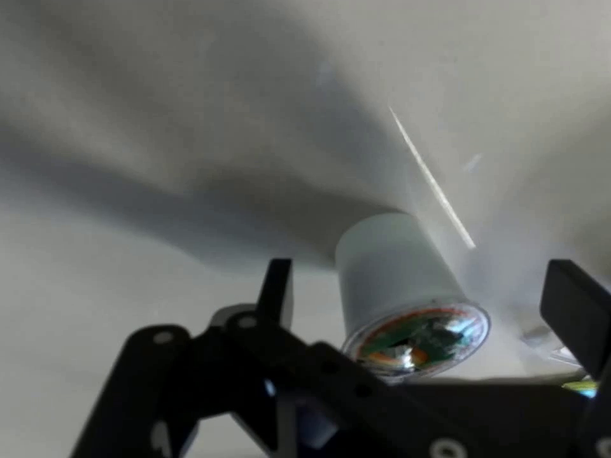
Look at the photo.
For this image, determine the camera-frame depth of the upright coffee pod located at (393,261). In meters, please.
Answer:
~0.146 meters.
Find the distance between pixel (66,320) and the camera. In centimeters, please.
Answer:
~18.1 centimeters.
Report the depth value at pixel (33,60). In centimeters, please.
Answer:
~11.3 centimeters.
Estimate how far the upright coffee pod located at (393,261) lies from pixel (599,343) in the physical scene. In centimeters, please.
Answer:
~6.1 centimeters.
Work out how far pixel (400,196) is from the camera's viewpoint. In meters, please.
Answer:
~0.161 meters.
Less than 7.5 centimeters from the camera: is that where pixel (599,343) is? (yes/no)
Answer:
No.
